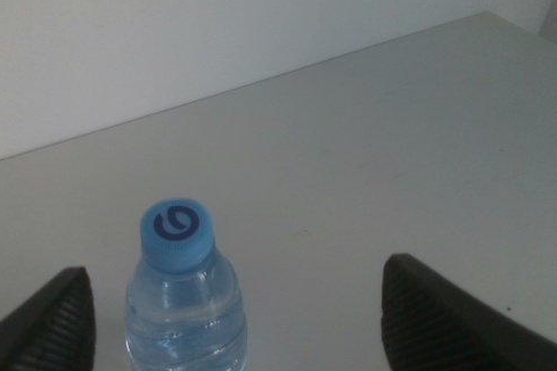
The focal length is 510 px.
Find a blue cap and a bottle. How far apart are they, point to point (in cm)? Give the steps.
Blue cap: at (175, 227), depth ≈ 21.9 cm
Bottle: at (186, 318), depth ≈ 24.0 cm
Difference in the image plane ≈ 4.5 cm
Depth difference = 24.0 − 21.9 = 2.1 cm
Straight-line distance = √(difference in the image plane² + depth difference²) = √(4.5² + 2.1²) = 5.0 cm
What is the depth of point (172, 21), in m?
0.483
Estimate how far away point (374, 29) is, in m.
0.620
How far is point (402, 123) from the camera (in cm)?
52.6
